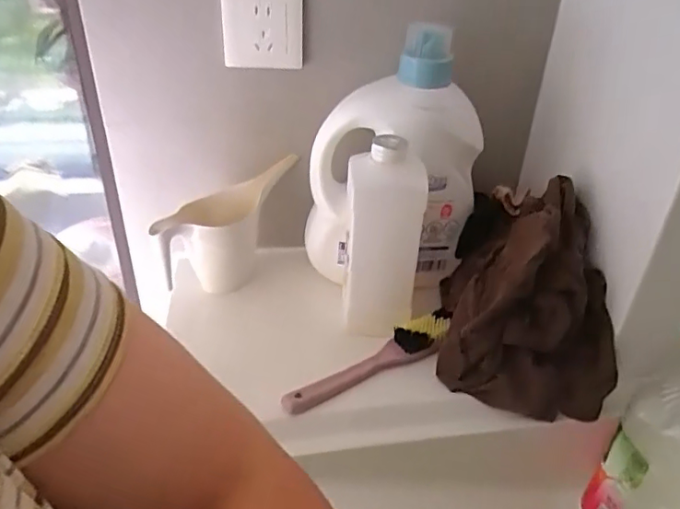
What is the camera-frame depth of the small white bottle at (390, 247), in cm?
61.6
